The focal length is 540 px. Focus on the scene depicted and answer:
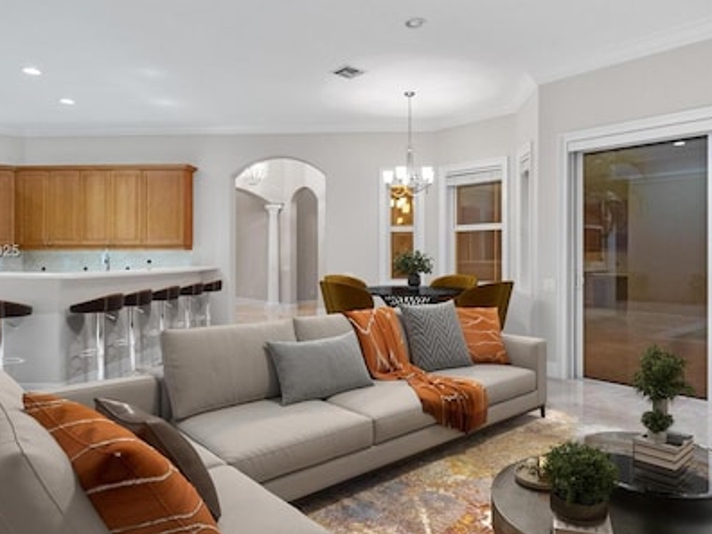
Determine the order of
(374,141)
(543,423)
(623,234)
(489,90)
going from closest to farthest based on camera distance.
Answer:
(543,423)
(623,234)
(489,90)
(374,141)

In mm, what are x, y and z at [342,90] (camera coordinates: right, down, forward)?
(-143, -1934, 5917)

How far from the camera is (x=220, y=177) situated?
298 inches

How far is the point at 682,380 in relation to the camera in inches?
92.2

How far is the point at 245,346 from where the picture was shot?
2.96 meters

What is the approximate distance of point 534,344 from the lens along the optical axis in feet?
12.6

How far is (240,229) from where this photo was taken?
12489 mm

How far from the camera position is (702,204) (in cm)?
436

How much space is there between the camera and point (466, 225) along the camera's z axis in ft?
23.8

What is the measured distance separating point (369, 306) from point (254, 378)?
2.72 meters

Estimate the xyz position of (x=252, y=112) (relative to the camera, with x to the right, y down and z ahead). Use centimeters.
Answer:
(-131, -197, 690)

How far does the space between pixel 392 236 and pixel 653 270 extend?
11.6ft

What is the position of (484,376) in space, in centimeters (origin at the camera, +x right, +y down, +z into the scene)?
(84, 71, 355)

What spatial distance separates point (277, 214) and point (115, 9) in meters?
7.98

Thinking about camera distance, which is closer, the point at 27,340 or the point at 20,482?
the point at 20,482

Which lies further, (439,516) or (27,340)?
(27,340)

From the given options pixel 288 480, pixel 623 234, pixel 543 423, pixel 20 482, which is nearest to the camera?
pixel 20 482

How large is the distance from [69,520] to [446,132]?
678cm

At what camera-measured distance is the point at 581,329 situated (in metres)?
5.15

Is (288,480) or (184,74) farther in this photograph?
(184,74)

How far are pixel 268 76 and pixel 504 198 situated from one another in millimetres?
3106

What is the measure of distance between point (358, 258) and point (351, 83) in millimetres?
2598

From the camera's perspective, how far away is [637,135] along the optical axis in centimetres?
455
